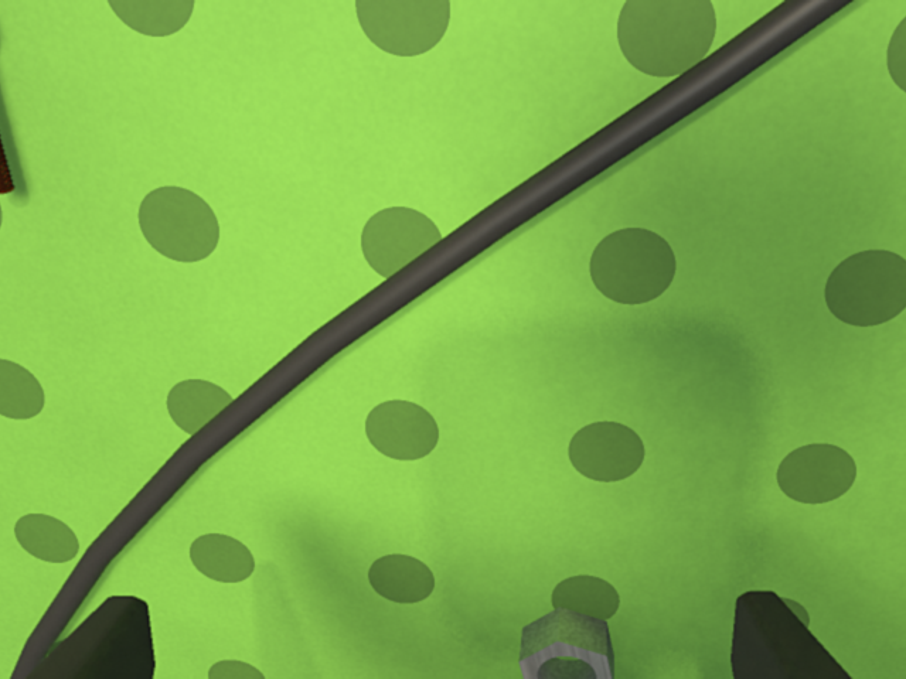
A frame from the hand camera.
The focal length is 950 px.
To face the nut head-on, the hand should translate 16 mm right and 23 mm down.
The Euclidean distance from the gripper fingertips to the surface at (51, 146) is 72 mm.
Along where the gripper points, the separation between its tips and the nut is 30 mm.
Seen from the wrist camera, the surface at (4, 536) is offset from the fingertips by 69 mm left.
